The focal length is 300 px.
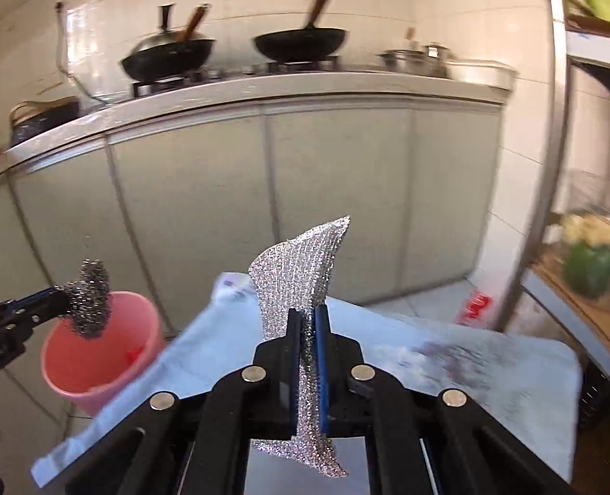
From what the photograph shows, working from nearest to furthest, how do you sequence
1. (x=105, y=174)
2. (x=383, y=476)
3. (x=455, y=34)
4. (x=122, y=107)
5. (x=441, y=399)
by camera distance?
1. (x=383, y=476)
2. (x=441, y=399)
3. (x=122, y=107)
4. (x=105, y=174)
5. (x=455, y=34)

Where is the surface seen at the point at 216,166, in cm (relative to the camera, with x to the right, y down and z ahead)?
(-21.4, -19.4, 67.3)

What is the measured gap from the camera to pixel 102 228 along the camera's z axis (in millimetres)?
671

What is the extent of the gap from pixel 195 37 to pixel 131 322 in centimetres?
78.8

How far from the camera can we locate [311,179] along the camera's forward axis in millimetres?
745

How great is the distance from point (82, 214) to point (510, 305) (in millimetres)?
1023

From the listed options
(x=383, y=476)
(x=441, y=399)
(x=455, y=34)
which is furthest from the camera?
(x=455, y=34)

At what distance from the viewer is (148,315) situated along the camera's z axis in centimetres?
41.8

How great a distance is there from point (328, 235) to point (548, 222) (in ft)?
1.43

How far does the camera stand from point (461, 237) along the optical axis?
0.98 metres

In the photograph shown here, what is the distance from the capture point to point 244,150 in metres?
0.67

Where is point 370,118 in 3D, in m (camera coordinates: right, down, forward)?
(0.167, -0.328, 0.691)

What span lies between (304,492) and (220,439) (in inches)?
9.21

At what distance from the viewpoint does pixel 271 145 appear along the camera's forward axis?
0.68 metres

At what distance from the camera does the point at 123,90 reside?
0.94 m

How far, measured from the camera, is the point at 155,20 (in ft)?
2.69

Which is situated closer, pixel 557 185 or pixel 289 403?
pixel 289 403

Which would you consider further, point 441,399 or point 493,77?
point 493,77

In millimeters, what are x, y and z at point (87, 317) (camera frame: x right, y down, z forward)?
(-170, 56, 183)

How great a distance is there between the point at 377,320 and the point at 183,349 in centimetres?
25.5

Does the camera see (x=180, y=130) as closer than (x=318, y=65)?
Yes

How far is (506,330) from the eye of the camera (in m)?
0.48

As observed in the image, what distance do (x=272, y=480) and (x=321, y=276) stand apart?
0.22 metres
